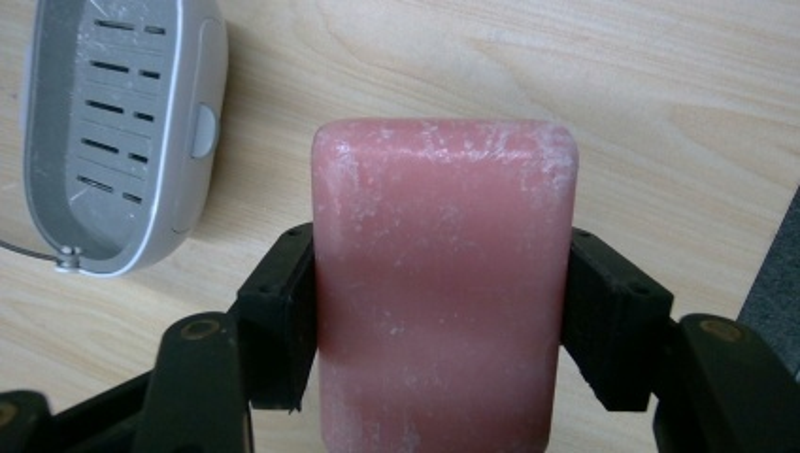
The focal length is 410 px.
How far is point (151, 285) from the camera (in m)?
0.213
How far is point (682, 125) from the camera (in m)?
0.168
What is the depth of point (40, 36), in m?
0.166
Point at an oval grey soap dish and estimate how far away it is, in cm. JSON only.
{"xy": [129, 63], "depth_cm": 16.3}
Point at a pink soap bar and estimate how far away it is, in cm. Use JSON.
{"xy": [446, 193], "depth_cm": 7.3}
